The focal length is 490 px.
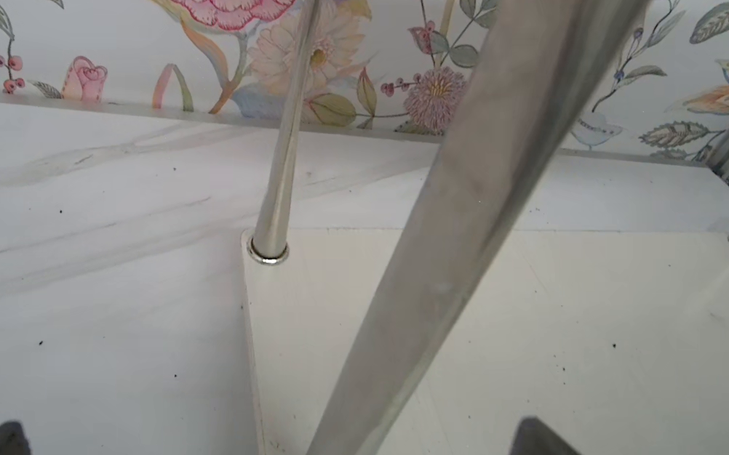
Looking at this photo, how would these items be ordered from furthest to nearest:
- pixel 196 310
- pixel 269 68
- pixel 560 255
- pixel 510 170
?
pixel 269 68, pixel 560 255, pixel 196 310, pixel 510 170

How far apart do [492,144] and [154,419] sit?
0.30 m

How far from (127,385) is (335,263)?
0.17 metres

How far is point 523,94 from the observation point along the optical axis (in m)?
0.10

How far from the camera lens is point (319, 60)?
0.59 metres

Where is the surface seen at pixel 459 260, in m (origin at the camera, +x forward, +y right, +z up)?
(0.129, 0.022, -0.007)

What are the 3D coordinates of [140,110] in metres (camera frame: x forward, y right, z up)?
(0.567, -0.283, 0.137)

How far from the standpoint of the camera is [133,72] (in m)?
0.54

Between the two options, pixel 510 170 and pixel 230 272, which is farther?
pixel 230 272

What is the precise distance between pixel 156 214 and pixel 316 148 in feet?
0.69

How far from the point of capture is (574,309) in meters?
0.41

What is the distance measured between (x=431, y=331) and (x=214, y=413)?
24.1 cm

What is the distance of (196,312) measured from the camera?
1.248ft

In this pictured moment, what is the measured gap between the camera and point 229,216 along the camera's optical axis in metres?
0.46

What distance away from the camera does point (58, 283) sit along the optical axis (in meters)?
0.36

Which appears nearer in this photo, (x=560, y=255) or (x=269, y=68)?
(x=560, y=255)

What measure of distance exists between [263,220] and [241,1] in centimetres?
30.1

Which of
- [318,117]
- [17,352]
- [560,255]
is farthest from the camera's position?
[318,117]

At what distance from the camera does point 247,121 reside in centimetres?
61.5

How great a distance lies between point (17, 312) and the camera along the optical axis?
33.1 cm

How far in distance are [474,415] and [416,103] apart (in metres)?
0.43

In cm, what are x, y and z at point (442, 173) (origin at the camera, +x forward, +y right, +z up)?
(12.3, 1.8, 1.3)
